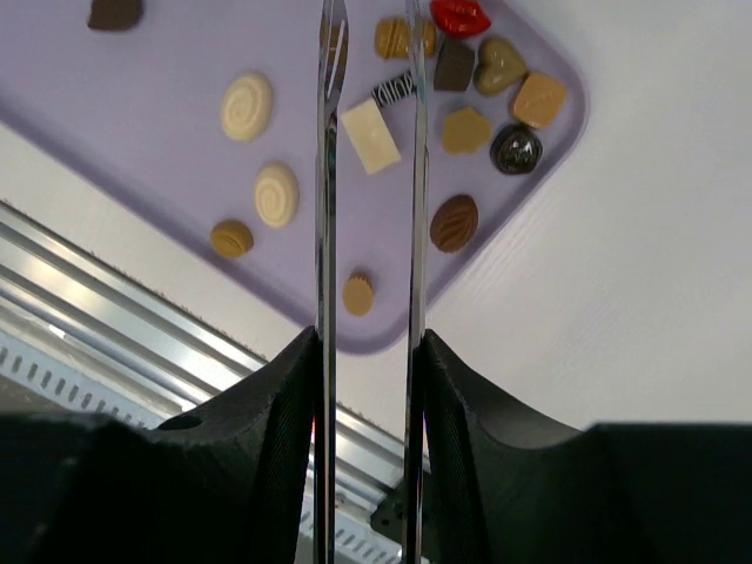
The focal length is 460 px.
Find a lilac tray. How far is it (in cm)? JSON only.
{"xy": [121, 105], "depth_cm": 26.3}
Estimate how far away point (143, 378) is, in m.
0.340
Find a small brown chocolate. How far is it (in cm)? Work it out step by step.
Position in the image: (455, 220)
Endpoints: (435, 245), (474, 201)
Size in the image = √((474 − 435)² + (245 − 201)²) = 59 px
Real size ≈ 3.4 cm
Depth = focal length × real size / size in the image = 460 × 3.4 / 59 = 26.5 cm
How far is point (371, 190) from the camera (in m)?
0.276
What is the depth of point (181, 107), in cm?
26.2
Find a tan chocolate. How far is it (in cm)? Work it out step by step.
Position in the image: (538, 100)
Endpoints: (520, 91), (559, 111)
Size in the image = √((559 − 520)² + (111 − 91)²) = 44 px
Real size ≈ 2.4 cm
Depth = focal length × real size / size in the image = 460 × 2.4 / 44 = 25.1 cm
